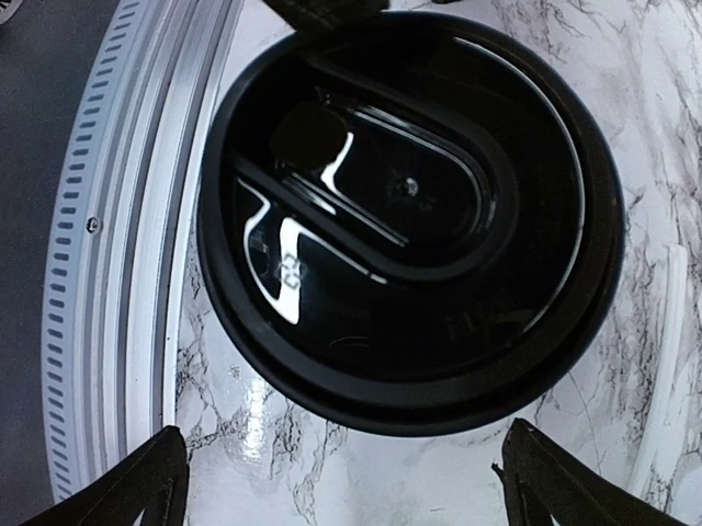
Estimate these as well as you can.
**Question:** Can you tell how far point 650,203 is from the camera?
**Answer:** 164 millimetres

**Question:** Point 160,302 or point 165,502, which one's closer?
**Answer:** point 165,502

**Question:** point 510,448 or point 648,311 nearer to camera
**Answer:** point 510,448

